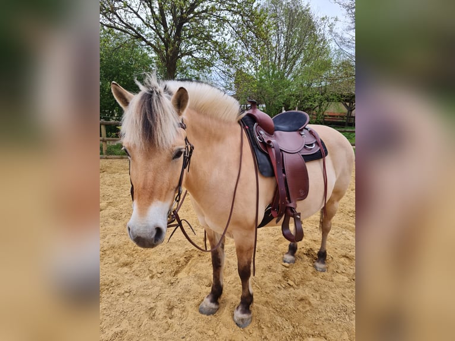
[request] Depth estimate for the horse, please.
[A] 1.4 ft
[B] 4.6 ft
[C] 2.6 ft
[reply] B
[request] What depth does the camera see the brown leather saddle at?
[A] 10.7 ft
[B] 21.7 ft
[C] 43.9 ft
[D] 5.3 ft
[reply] D
